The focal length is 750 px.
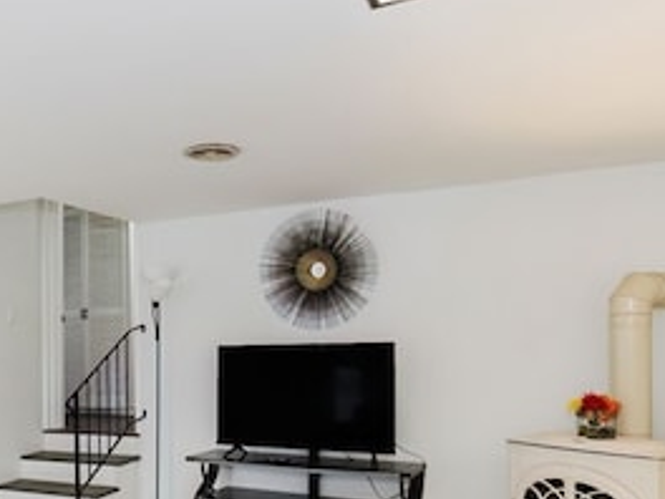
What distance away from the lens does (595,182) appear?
15.6ft

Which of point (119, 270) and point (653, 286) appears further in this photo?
point (119, 270)

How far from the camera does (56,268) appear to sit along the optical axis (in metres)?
6.33

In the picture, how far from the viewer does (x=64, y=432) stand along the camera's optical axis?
5.70 metres

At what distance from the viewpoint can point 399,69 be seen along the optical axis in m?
2.84

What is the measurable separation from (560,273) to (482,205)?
1.95 feet

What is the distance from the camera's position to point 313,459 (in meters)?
4.66

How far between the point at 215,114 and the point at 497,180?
7.21ft

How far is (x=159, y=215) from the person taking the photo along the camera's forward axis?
5239mm

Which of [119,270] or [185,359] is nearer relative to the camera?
[185,359]

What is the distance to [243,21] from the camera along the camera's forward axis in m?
2.31

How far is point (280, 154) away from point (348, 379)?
5.14 ft

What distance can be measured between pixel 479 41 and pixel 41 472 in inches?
174

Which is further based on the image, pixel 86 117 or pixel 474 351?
pixel 474 351

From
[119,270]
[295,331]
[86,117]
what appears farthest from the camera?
[119,270]

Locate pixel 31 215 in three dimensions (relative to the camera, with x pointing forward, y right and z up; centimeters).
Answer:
(585, -248, 30)

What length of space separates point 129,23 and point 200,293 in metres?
3.29

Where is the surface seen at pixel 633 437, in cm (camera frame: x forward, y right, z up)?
(422, 148, -98)

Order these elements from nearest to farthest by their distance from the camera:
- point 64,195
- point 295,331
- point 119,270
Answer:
point 64,195 → point 295,331 → point 119,270

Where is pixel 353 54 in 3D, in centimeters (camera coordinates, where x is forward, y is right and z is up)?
(265, 4, 64)

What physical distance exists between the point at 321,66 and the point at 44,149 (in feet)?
4.78

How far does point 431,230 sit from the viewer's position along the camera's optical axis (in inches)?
196

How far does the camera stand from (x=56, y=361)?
6.10 meters
